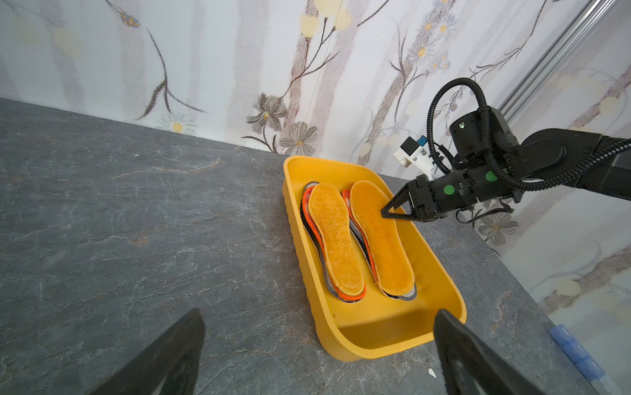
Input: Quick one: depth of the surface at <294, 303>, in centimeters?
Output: 31.7 cm from the camera.
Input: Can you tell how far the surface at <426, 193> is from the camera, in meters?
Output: I'd say 0.350 m.
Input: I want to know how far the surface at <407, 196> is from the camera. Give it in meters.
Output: About 0.384 m from the camera.
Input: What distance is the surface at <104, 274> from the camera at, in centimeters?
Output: The depth is 26.4 cm.
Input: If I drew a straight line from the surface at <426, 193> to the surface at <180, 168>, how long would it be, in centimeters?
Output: approx 43.5 cm
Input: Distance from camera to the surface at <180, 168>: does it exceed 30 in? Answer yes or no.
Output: No.
